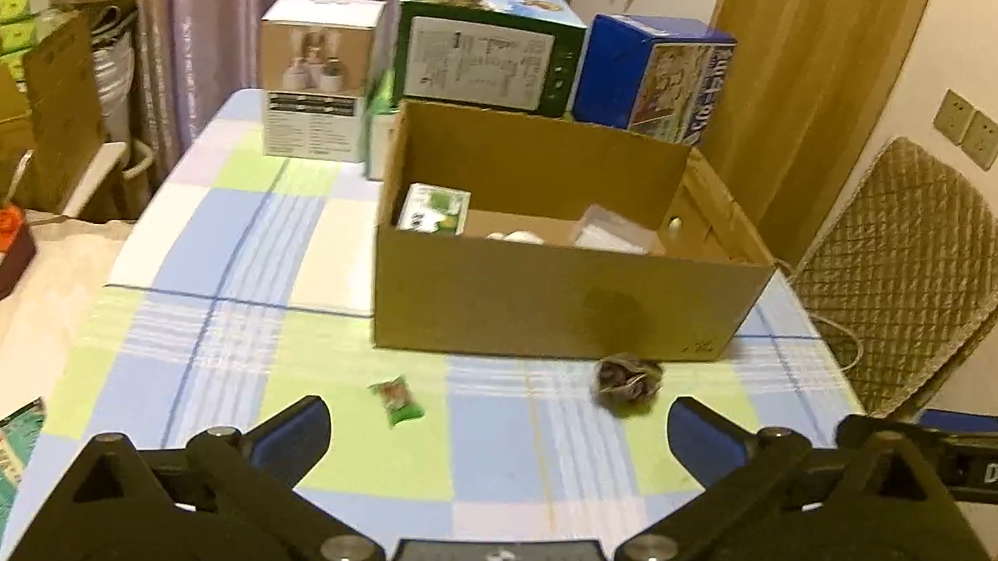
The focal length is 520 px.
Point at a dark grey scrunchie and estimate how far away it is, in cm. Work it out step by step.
Pixel: (627, 381)
Edge pixels: (594, 378), (657, 394)
Apparent size = √((657 − 594)² + (394 − 378)²) = 65 px
Real size ≈ 5.5 cm
Depth = focal length × real size ÷ apparent size = 520 × 5.5 ÷ 65 = 44.0 cm
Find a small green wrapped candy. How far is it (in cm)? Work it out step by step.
Pixel: (394, 394)
Edge pixels: (386, 381), (408, 420)
Apparent size = √((408 − 386)² + (420 − 381)²) = 45 px
Real size ≈ 3.5 cm
Depth = focal length × real size ÷ apparent size = 520 × 3.5 ÷ 45 = 40.4 cm
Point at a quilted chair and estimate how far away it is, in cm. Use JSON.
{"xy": [910, 279], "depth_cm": 75.2}
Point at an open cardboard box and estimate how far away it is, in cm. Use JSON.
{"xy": [549, 307], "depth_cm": 40.9}
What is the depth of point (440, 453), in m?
0.37
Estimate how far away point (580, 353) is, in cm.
45.5
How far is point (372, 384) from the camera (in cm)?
40.2
